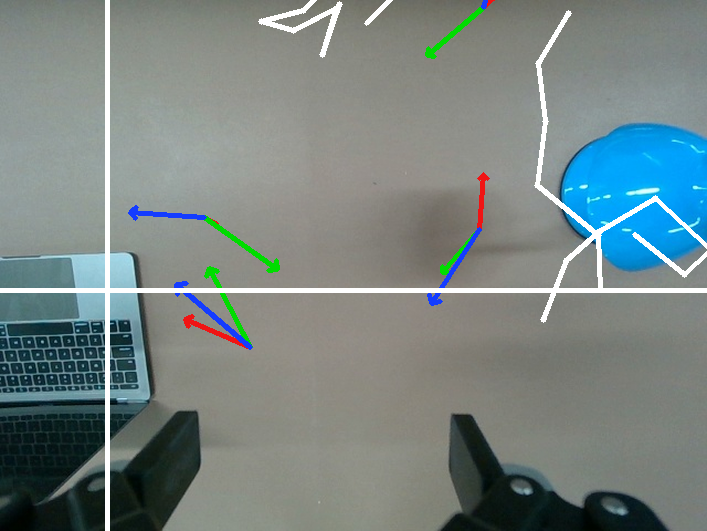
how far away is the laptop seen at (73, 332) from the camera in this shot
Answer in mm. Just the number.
587
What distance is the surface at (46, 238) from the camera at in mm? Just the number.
576
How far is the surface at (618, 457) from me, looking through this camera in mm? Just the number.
607
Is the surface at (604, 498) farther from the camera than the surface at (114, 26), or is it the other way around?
surface at (114, 26)
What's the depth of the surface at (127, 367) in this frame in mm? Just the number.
593
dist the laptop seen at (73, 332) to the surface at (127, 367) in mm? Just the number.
88
